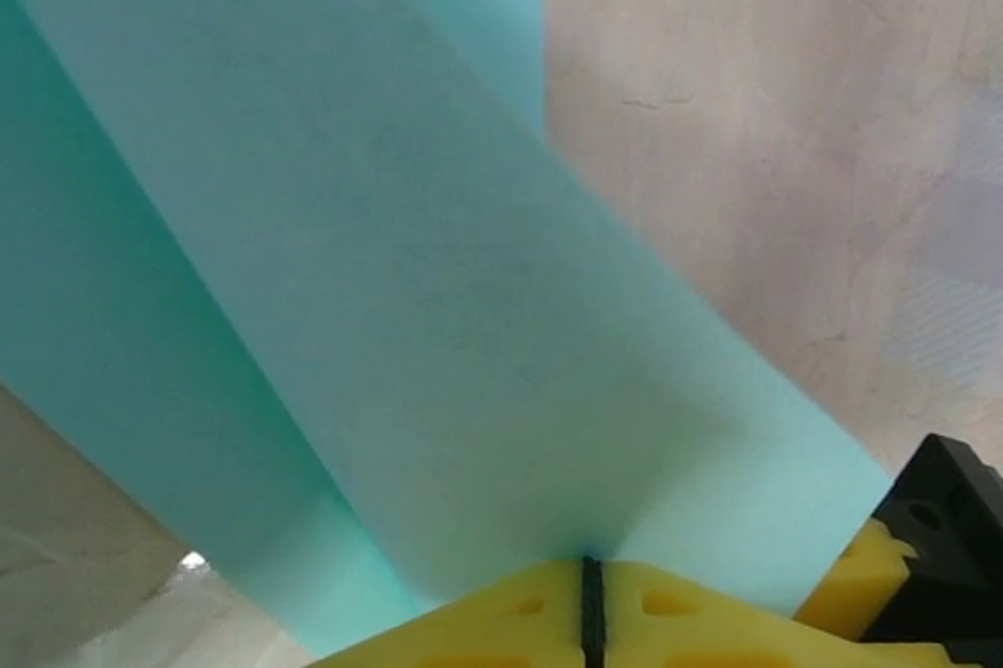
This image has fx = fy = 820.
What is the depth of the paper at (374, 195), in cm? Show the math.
Real span ≈ 3.2 cm
Edges: (236, 327), (487, 88)
Span in the image = √((487 - 236)² + (327 - 88)²) = 347 px
Depth = focal length · real span / span in the image = 820 · 3.2 / 347 = 7.6 cm
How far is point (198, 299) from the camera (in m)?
0.075
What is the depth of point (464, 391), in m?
0.081
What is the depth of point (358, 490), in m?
0.087
